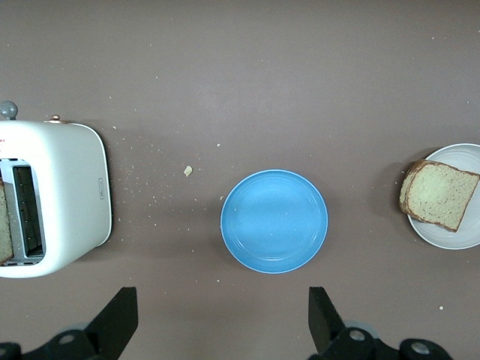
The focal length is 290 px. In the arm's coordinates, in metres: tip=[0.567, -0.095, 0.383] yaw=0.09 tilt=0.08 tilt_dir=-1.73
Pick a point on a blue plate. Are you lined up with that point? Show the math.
Blue plate: at (274, 219)
Going straight down, the gripper lands at: (240, 184)
Offset right in the picture ≈ 0.062 m
Offset up in the picture ≈ -0.072 m
Picture right, in the arm's axes = (cos(yaw), sin(yaw)) = (cos(0.09), sin(0.09)) = (0.996, 0.090)
Picture up, in the arm's axes = (-sin(yaw), cos(yaw)) = (-0.090, 0.996)
Move = offset right × picture right + offset up × picture up = 0.062 × (0.996, 0.090) + (-0.072) × (-0.090, 0.996) = (0.068, -0.066) m
Target = tip + move = (0.567, -0.095) + (0.068, -0.066) = (0.635, -0.161) m
Distance to move = √(0.068² + (-0.066)²) = 0.095 m
Lined up (within 0.02 m)? 0.095 ≥ 0.02, so no
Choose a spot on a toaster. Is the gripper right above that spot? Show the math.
Toaster: at (55, 191)
Going straight down, the gripper lands at: (240, 184)
Offset right in the picture ≈ -0.250 m
Offset up in the picture ≈ 0.018 m (as if seen from straight overhead; perspective puts the point's pixel below the landing spot)
Picture right, in the arm's axes = (cos(yaw), sin(yaw)) = (cos(0.09), sin(0.09)) = (0.996, 0.090)
Picture up, in the arm's axes = (-sin(yaw), cos(yaw)) = (-0.090, 0.996)
Move = offset right × picture right + offset up × picture up = -0.250 × (0.996, 0.090) + 0.018 × (-0.090, 0.996) = (-0.251, -0.005) m
Target = tip + move = (0.567, -0.095) + (-0.251, -0.005) = (0.316, -0.100) m
Distance to move = √((-0.251)² + (-0.005)²) = 0.251 m
Lined up (within 0.02 m)? 0.251 ≥ 0.02, so no
